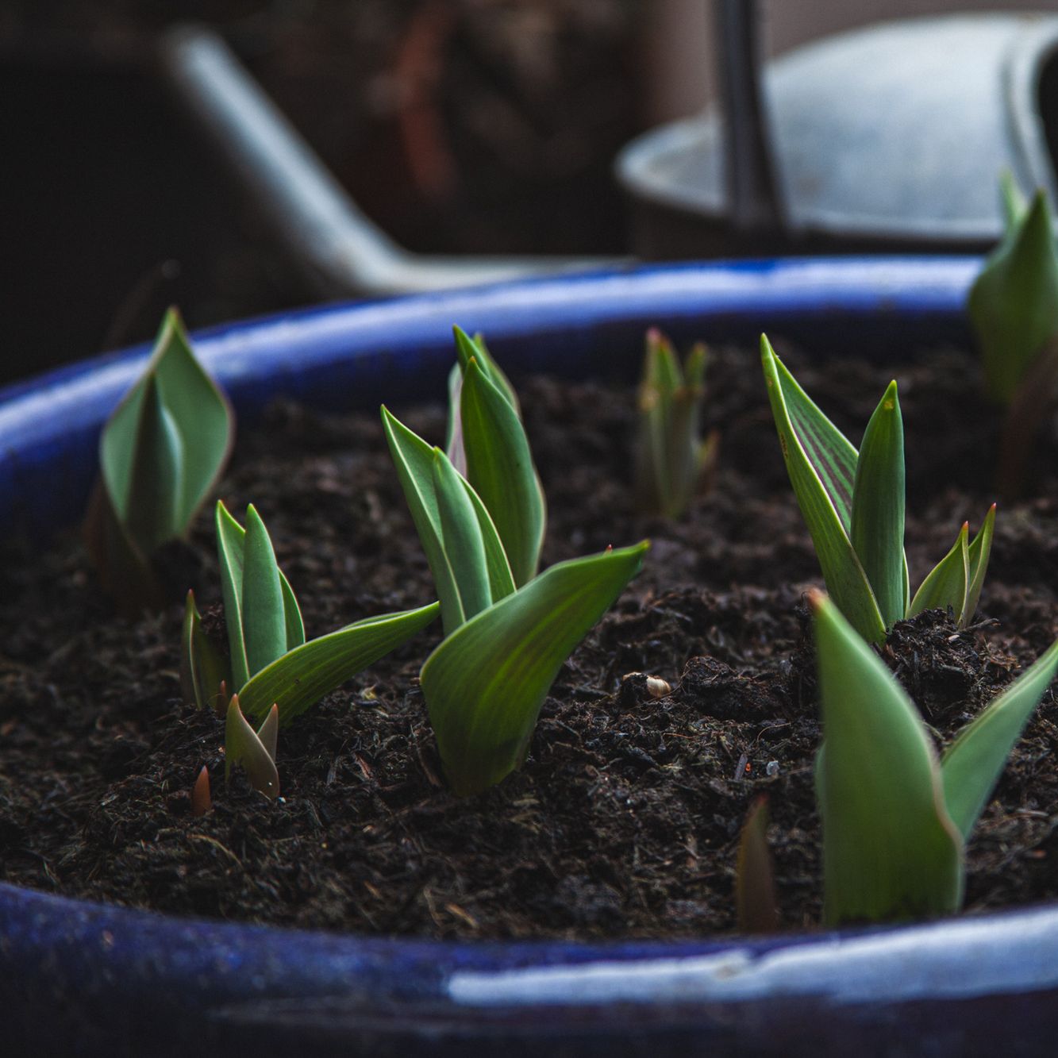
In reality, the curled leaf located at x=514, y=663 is 2.3 centimeters wide.
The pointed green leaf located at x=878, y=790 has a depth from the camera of 43.9 centimeters.
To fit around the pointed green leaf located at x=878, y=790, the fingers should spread 2.4 centimeters.
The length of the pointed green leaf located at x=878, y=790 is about 6.4 centimeters.
